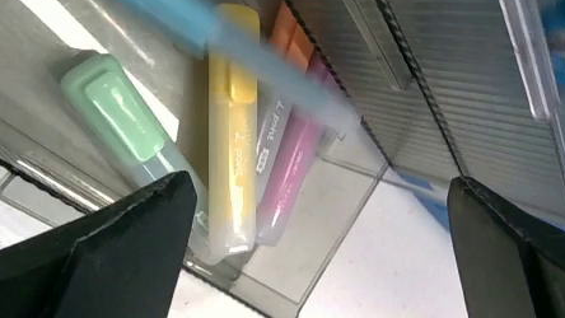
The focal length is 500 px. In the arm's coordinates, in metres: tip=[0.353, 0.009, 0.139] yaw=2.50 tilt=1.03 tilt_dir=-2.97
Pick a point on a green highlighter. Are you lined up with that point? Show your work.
Green highlighter: at (117, 115)
Where the gripper would land if lowered vertically: (156, 138)
Gap right in the picture ≈ -0.015 m
Gap up in the picture ≈ 0.011 m
Picture right, in the arm's axes = (cos(yaw), sin(yaw)) = (cos(2.50), sin(2.50)) = (-0.801, 0.598)
Picture up, in the arm's axes = (-sin(yaw), cos(yaw)) = (-0.598, -0.801)
Move = gap right * picture right + gap up * picture up = -0.015 * (-0.801, 0.598) + 0.011 * (-0.598, -0.801) = (0.005, -0.018) m
Goal = tip + move = (0.353, 0.009) + (0.005, -0.018) = (0.358, -0.009) m
Length of the move = sqrt(0.005^2 + (-0.018)^2) = 0.019 m
Lined up (within 0.02 m)? 0.019 < 0.02, so yes
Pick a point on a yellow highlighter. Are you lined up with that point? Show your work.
Yellow highlighter: at (236, 138)
Where the gripper would land if lowered vertically: (156, 138)
Gap right in the picture ≈ 0.036 m
Gap up in the picture ≈ -0.005 m
Picture right, in the arm's axes = (cos(yaw), sin(yaw)) = (cos(2.50), sin(2.50)) = (-0.801, 0.598)
Picture up, in the arm's axes = (-sin(yaw), cos(yaw)) = (-0.598, -0.801)
Move = gap right * picture right + gap up * picture up = 0.036 * (-0.801, 0.598) + (-0.005) * (-0.598, -0.801) = (-0.026, 0.026) m
Goal = tip + move = (0.353, 0.009) + (-0.026, 0.026) = (0.327, 0.035) m
Length of the move = sqrt((-0.026)^2 + 0.026^2) = 0.037 m
Lined up (within 0.02 m)? 0.037 >= 0.02, so no
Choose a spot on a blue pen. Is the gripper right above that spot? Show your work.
Blue pen: at (213, 36)
Where the gripper would land if lowered vertically: (156, 138)
Gap right in the picture ≈ 0.022 m
Gap up in the picture ≈ 0.042 m
Picture right, in the arm's axes = (cos(yaw), sin(yaw)) = (cos(2.50), sin(2.50)) = (-0.801, 0.598)
Picture up, in the arm's axes = (-sin(yaw), cos(yaw)) = (-0.598, -0.801)
Move = gap right * picture right + gap up * picture up = 0.022 * (-0.801, 0.598) + 0.042 * (-0.598, -0.801) = (-0.043, -0.020) m
Goal = tip + move = (0.353, 0.009) + (-0.043, -0.020) = (0.310, -0.011) m
Length of the move = sqrt((-0.043)^2 + (-0.020)^2) = 0.047 m
Lined up (within 0.02 m)? 0.047 >= 0.02, so no
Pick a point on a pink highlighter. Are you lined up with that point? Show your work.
Pink highlighter: at (285, 187)
Where the gripper would land if lowered vertically: (156, 138)
Gap right in the picture ≈ 0.075 m
Gap up in the picture ≈ -0.042 m
Picture right, in the arm's axes = (cos(yaw), sin(yaw)) = (cos(2.50), sin(2.50)) = (-0.801, 0.598)
Picture up, in the arm's axes = (-sin(yaw), cos(yaw)) = (-0.598, -0.801)
Move = gap right * picture right + gap up * picture up = 0.075 * (-0.801, 0.598) + (-0.042) * (-0.598, -0.801) = (-0.035, 0.078) m
Goal = tip + move = (0.353, 0.009) + (-0.035, 0.078) = (0.318, 0.087) m
Length of the move = sqrt((-0.035)^2 + 0.078^2) = 0.085 m
Lined up (within 0.02 m)? 0.085 >= 0.02, so no
